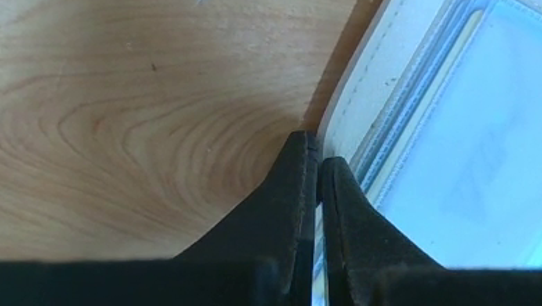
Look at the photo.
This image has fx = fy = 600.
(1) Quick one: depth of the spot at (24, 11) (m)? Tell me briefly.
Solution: The camera sees the spot at (24, 11) at a depth of 0.121 meters.
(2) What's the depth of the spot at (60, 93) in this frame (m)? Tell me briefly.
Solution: The estimated depth of the spot at (60, 93) from the camera is 0.130 meters.
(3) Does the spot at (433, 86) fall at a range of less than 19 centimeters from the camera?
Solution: yes
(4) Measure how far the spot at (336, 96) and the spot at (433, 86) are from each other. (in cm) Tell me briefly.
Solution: The spot at (336, 96) and the spot at (433, 86) are 2.5 centimeters apart.
